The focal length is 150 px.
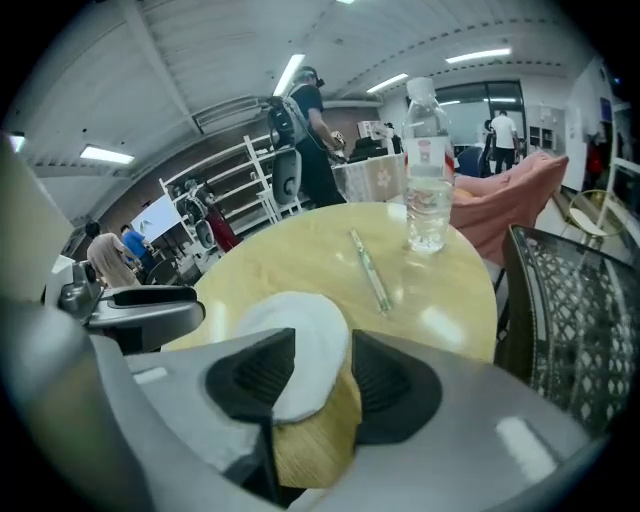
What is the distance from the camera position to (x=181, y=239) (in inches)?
131.55

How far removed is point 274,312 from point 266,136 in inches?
168.42

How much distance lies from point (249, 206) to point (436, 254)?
4.208 meters

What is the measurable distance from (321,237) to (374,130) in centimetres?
661.7

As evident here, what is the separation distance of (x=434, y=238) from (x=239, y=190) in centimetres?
424.8

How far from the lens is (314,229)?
39.0 cm

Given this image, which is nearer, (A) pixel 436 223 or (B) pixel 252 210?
(A) pixel 436 223

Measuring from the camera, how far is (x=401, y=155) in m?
1.354

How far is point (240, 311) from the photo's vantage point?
0.223 m

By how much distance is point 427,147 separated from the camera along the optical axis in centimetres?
12.2

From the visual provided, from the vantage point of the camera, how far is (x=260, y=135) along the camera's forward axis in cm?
332.2

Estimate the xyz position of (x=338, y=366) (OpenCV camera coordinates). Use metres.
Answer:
(0.017, 0.095, 0.117)

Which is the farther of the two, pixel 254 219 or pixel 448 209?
pixel 254 219

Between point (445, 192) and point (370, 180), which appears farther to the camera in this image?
point (370, 180)

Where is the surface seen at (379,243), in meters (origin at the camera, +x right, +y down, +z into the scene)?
(0.106, -0.027, 0.254)

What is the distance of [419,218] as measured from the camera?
180 millimetres

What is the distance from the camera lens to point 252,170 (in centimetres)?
336.8

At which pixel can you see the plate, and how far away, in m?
(322,345), 0.138 m
